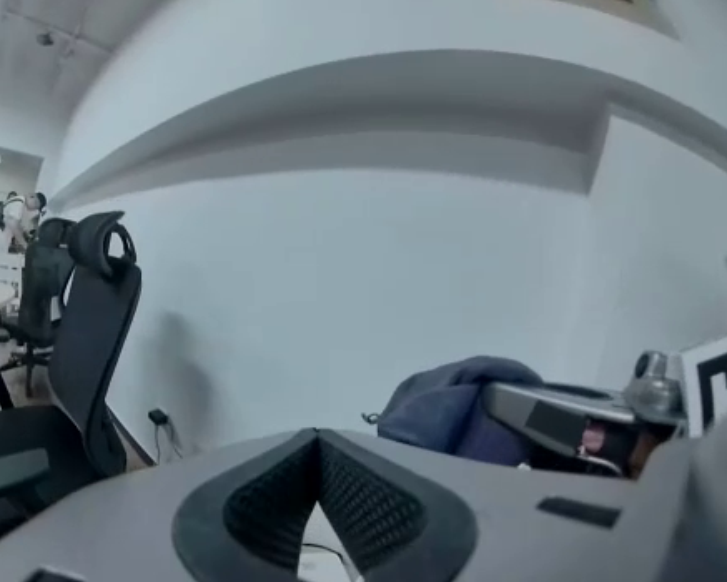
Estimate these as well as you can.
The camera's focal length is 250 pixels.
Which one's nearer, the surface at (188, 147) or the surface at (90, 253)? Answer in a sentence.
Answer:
The nearer one is the surface at (90, 253).
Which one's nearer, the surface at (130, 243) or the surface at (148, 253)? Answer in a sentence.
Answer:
The nearer one is the surface at (130, 243).
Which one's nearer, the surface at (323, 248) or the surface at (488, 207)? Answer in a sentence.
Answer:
The nearer one is the surface at (488, 207).
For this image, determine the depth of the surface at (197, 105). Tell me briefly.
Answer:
Somewhere near 520 millimetres.
